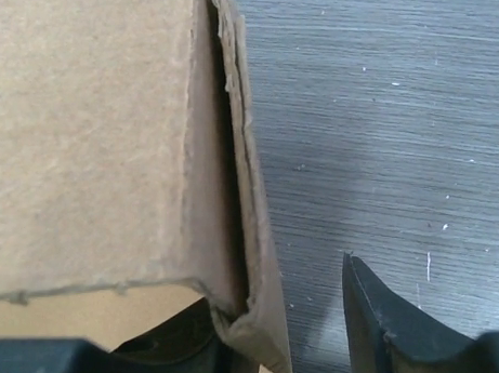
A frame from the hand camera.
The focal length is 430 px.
Could you estimate how far the cardboard seen at <115, 180> is from the fingertips of the gripper? Answer in a sentence.
It measures 8.8 cm.

